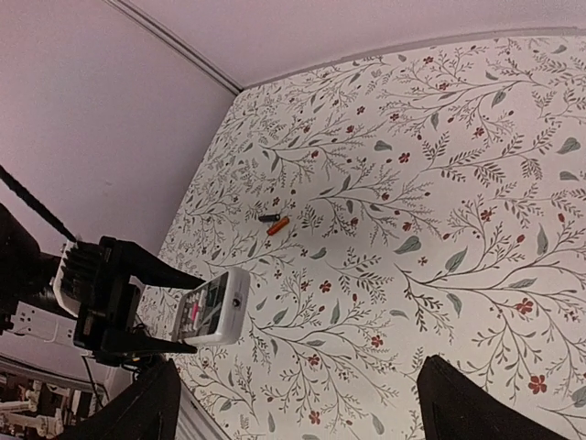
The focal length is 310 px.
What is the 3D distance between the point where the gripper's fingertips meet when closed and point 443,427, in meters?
0.051

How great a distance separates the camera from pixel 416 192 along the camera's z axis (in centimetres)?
36.6

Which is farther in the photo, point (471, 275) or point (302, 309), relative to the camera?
point (302, 309)

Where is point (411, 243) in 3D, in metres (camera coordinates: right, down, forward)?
(0.135, 0.028, 0.343)

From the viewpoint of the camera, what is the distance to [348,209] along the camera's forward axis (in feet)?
1.405

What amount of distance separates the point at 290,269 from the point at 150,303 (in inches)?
18.55

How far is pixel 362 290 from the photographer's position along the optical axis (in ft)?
1.187

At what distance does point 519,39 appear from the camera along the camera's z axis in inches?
12.84

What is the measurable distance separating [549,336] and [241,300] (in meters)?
0.271

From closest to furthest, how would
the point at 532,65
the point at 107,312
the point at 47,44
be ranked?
the point at 107,312 → the point at 532,65 → the point at 47,44

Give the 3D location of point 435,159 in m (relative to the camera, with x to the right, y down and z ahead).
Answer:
(0.178, -0.075, 0.363)

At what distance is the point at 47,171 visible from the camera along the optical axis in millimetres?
607

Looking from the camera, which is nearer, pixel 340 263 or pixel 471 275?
pixel 471 275

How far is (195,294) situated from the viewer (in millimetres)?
247

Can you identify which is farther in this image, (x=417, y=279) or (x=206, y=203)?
(x=206, y=203)

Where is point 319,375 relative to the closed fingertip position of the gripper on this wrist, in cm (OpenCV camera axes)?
(2.9, 13.8, 25.5)

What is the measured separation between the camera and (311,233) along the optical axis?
1.491 feet

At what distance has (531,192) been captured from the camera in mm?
264

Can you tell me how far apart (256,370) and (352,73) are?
0.541 m

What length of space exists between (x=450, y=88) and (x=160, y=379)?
0.467m

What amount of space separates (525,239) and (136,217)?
0.854 m

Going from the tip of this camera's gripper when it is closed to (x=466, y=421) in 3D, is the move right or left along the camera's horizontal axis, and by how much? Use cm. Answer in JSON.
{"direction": "right", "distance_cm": 4.4}

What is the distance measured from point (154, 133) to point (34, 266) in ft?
2.195

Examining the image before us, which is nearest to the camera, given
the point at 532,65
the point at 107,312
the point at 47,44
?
the point at 107,312

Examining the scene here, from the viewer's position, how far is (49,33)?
1.745 ft

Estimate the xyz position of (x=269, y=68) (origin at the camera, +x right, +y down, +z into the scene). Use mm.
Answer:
(-66, -402, 771)

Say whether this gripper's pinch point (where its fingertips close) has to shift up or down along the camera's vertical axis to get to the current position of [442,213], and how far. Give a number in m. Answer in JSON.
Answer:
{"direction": "up", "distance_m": 0.059}
